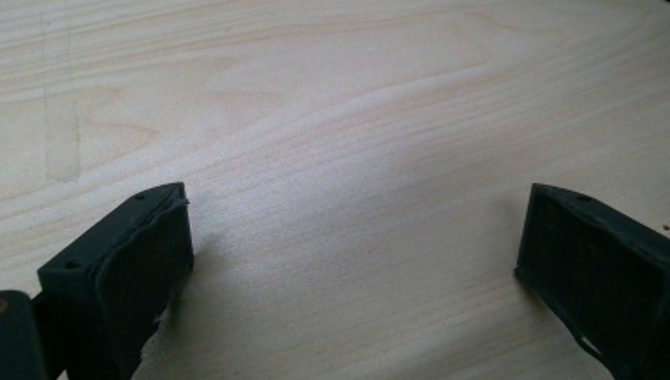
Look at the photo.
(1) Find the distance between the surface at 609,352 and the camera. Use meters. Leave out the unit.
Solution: 0.070
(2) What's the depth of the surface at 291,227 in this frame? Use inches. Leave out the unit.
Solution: 4.4
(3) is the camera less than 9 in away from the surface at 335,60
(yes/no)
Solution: Yes.
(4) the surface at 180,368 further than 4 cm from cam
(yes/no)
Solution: Yes.
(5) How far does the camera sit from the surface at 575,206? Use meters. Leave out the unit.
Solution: 0.078
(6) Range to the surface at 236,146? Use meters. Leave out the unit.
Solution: 0.122
